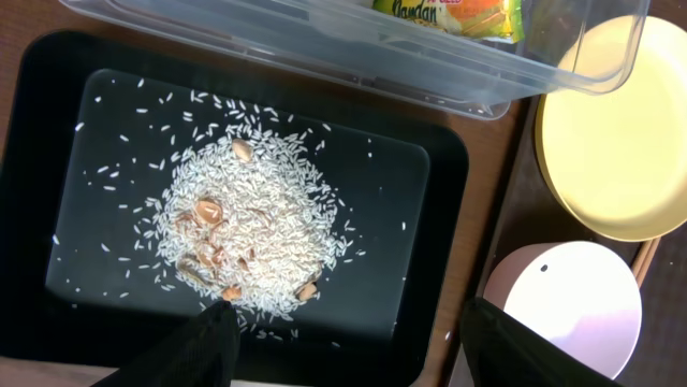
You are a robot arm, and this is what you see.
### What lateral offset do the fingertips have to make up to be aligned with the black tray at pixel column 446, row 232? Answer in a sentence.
Compared with the fingertips, the black tray at pixel column 446, row 232 sits off to the side by 72 millimeters right.

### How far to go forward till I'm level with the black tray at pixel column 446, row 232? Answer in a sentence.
The forward distance from the fingertips along the gripper's axis to the black tray at pixel column 446, row 232 is 142 millimeters.

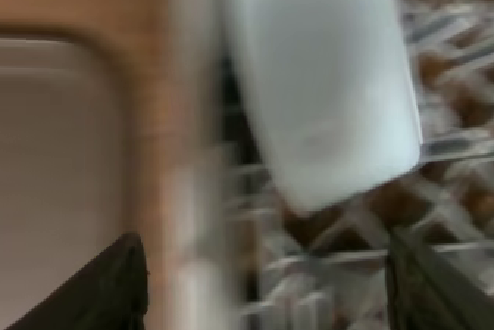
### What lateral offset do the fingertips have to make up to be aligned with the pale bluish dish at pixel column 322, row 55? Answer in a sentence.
Compared with the fingertips, the pale bluish dish at pixel column 322, row 55 sits off to the side by 23 millimeters right.

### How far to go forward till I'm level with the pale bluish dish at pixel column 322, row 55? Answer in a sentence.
The forward distance from the fingertips along the gripper's axis to the pale bluish dish at pixel column 322, row 55 is 88 millimeters.

